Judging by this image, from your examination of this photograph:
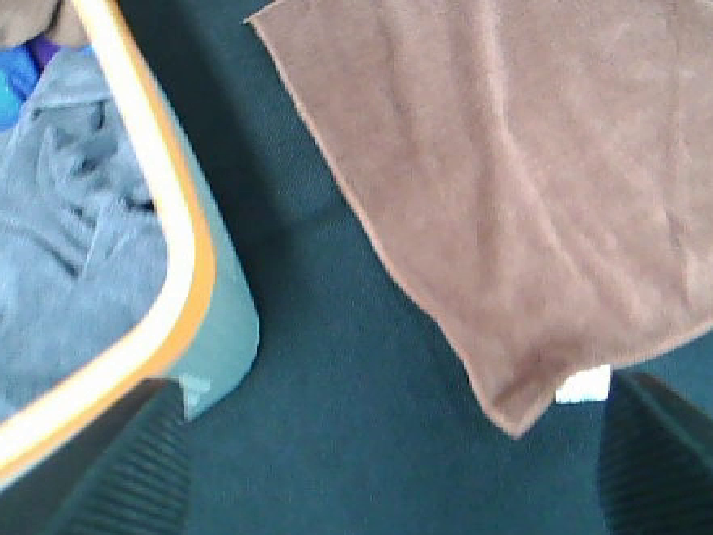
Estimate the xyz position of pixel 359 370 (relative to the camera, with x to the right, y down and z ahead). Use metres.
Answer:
(0.002, 0.061, 0.473)

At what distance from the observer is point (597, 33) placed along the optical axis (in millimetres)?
507

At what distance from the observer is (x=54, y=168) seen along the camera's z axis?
1.416ft

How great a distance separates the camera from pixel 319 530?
1.491ft

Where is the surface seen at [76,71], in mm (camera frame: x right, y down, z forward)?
(-160, -113, 463)

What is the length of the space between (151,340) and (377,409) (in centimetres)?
20.5

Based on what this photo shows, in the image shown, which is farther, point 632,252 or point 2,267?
point 632,252

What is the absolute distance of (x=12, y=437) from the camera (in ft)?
0.940

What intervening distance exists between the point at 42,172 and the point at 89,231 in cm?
5.0

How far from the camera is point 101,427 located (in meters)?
0.101

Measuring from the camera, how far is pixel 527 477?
0.450m

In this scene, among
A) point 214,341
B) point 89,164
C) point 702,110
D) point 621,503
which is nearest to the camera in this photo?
point 621,503

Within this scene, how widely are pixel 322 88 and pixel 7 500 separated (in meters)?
0.456

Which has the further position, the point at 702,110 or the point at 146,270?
the point at 702,110

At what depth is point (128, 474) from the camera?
0.320ft

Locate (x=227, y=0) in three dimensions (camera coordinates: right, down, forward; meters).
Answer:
(-0.088, -0.182, 0.541)

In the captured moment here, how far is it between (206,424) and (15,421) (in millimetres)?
194

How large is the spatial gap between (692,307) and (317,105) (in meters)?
0.262

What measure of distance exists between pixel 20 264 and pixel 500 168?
27.6cm

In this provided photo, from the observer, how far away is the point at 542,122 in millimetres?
497

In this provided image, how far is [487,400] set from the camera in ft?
1.467

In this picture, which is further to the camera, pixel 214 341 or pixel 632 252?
pixel 632 252

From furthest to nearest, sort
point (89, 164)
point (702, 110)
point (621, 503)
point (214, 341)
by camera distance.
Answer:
point (702, 110) → point (89, 164) → point (214, 341) → point (621, 503)
